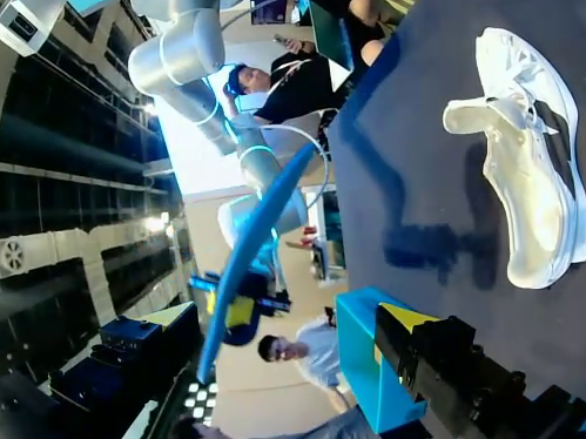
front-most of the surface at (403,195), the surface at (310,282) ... surface at (403,195)
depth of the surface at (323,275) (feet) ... 6
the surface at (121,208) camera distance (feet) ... 13
